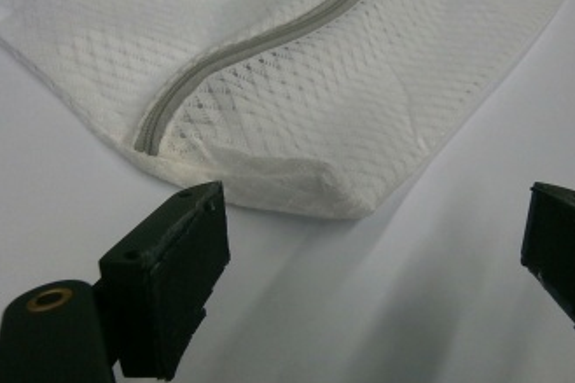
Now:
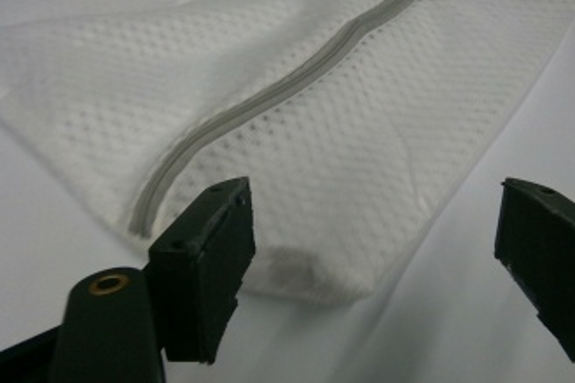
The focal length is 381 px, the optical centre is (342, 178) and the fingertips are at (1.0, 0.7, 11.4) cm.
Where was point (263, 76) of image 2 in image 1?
[272, 16]
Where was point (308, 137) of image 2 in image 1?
[314, 75]
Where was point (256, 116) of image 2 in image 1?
[265, 51]
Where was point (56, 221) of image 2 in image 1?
[60, 137]
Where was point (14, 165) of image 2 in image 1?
[16, 83]
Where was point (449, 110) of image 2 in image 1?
[450, 64]
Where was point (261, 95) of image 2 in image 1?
[270, 33]
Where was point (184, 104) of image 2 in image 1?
[190, 40]
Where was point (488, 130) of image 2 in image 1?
[487, 82]
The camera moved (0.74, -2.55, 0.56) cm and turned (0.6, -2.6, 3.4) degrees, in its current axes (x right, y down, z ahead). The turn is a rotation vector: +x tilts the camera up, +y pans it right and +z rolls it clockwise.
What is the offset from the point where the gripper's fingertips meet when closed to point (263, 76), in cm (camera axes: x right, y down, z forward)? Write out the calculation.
Match in image 1: (272, 16)
Lens distortion: small
With the camera's turn undone = (272, 16) rotated by (-0.6, 2.6, -3.4) degrees = (281, 26)
Shift in y = 26 - 76 = -50 px
Pixels from centre = 26 - 178 = -152 px
Depth = (focal length * move down - pixels from centre * move ahead) / shift = (381 * (-2.55) - (-152) * 0.56) / (-50) = (-971.55 - (-85.12)) / (-50) = -886.43 / (-50) = 17.7 cm
Right of the camera = (x - centre x) * depth / focal length = (263 - 342) * 17.7 / 381 = -3.7 cm
Down from the camera = (y - centre y) * depth / focal length = (76 - 178) * 17.7 / 381 = -4.7 cm
Offset = (right, down, depth) - fingertips = (-3.7, -4.7, 17.7) - (1.0, 0.7, 11.4) = (-4.7, -5.4, 6.3) cm
Between the fingers? no
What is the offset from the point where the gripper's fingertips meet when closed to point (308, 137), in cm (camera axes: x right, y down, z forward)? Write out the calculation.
Match in image 1: (314, 75)
Lens distortion: small
With the camera's turn undone = (314, 75) rotated by (-0.6, 2.6, -3.4) degrees = (325, 81)
Shift in y = 81 - 137 = -56 px
Pixels from centre = 81 - 178 = -97 px
Depth = (focal length * move down - pixels from centre * move ahead) / shift = (381 * (-2.55) - (-97) * 0.56) / (-56) = (-971.55 - (-54.32)) / (-56) = -917.23 / (-56) = 16.4 cm
Right of the camera = (x - centre x) * depth / focal length = (308 - 342) * 16.4 / 381 = -1.5 cm
Down from the camera = (y - centre y) * depth / focal length = (137 - 178) * 16.4 / 381 = -1.8 cm
Offset = (right, down, depth) - fingertips = (-1.5, -1.8, 16.4) - (1.0, 0.7, 11.4) = (-2.5, -2.5, 5.0) cm
Between the fingers? no
